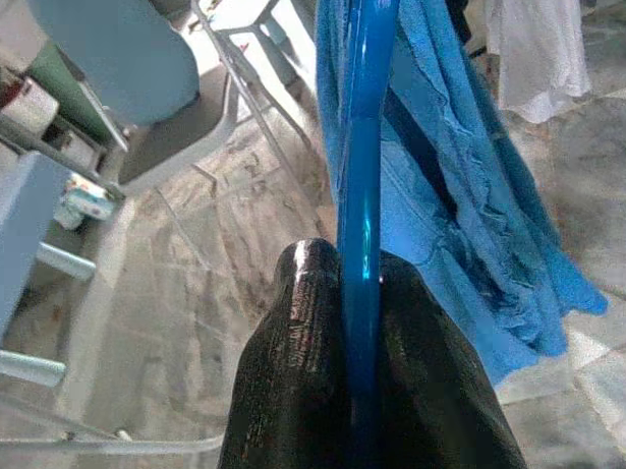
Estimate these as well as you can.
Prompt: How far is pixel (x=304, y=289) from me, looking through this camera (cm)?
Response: It's 7.1cm away.

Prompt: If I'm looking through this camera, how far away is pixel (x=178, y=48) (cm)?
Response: Depth: 103.8cm.

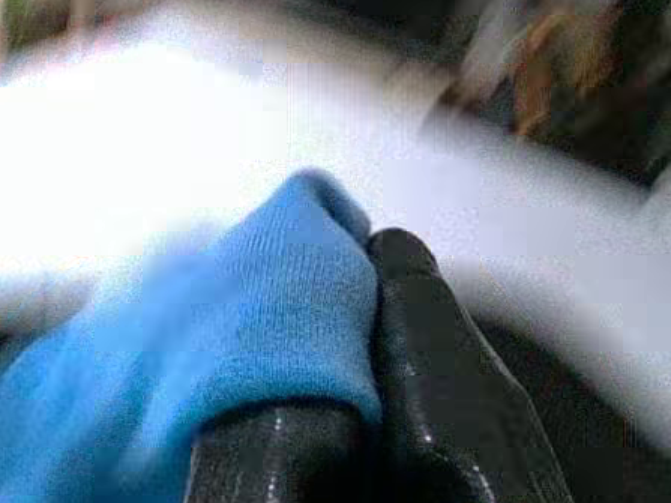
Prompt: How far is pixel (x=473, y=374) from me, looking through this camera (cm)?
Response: It's 6.4cm away.

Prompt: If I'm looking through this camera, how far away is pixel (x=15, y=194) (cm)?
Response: Depth: 36.4cm.

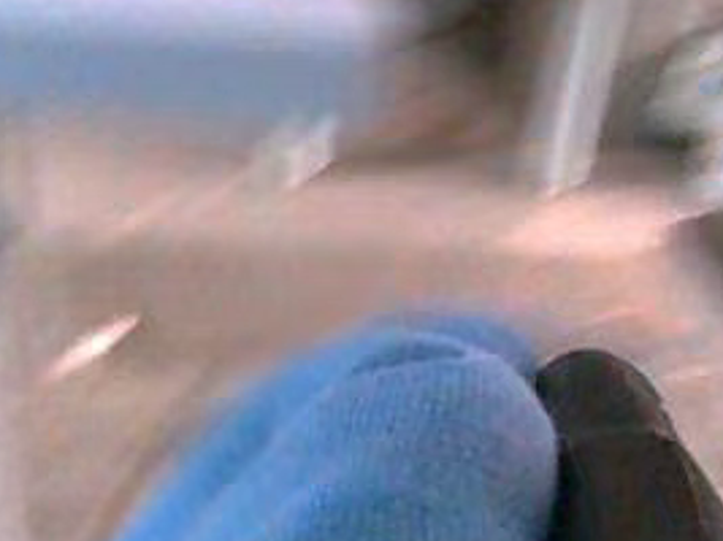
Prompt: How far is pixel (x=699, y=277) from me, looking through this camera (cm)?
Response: It's 92.6cm away.

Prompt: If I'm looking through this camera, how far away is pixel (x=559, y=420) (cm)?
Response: Depth: 8.4cm.

